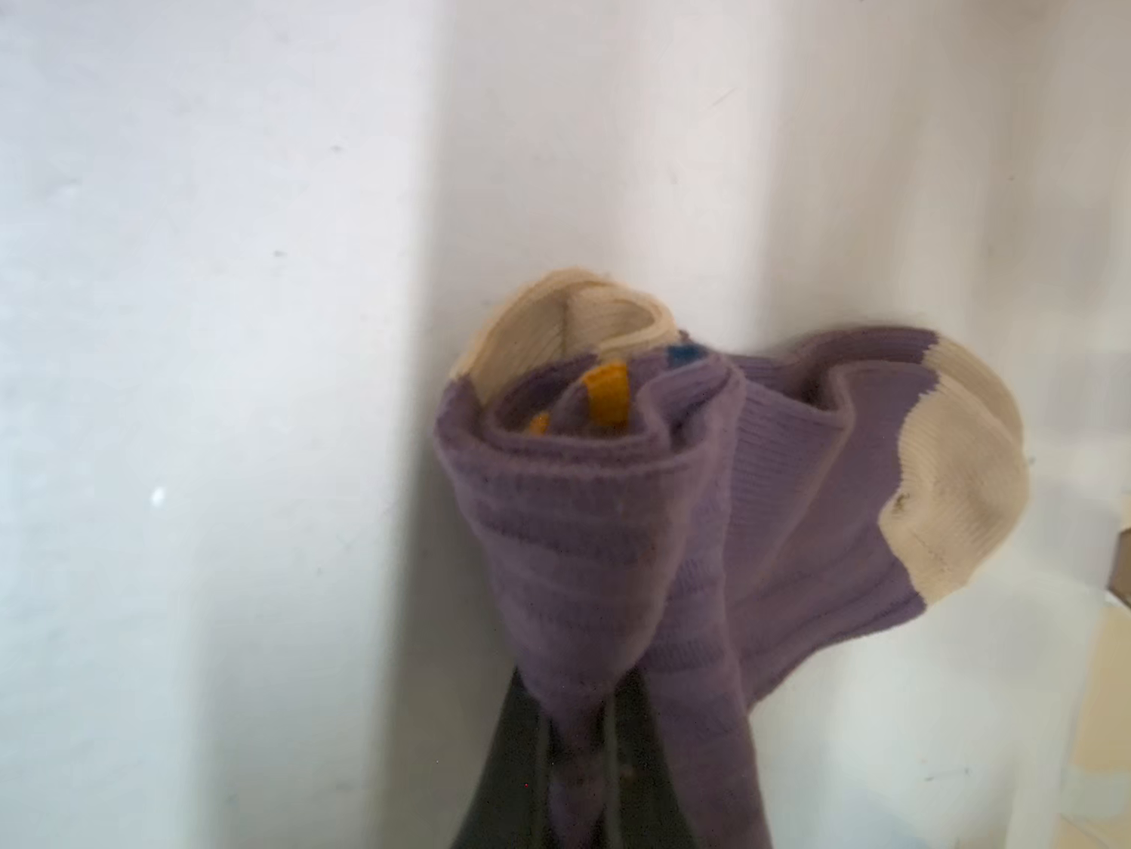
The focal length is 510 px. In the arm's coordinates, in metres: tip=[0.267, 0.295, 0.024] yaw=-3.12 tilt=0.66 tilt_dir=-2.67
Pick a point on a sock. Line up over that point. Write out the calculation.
Sock: at (882, 454)
Where the gripper would land: (524, 628)
Error right in the picture ≈ 0.114 m
Error up in the picture ≈ 0.018 m
Picture right, in the arm's axes = (cos(yaw), sin(yaw)) = (cos(-3.12), sin(-3.12)) = (-1.000, -0.022)
Picture up, in the arm's axes = (-sin(yaw), cos(yaw)) = (0.022, -1.000)
Move = error right · picture right + error up · picture up = 0.114 · (-1.000, -0.022) + 0.018 · (0.022, -1.000) = (-0.114, -0.021) m
New position = tip + move = (0.267, 0.295) + (-0.114, -0.021) = (0.153, 0.274) m
Length of the move = √((-0.114)² + (-0.021)²) = 0.116 m
Lined up before the move (within 0.02 m)? 0.116 ≥ 0.02, so no
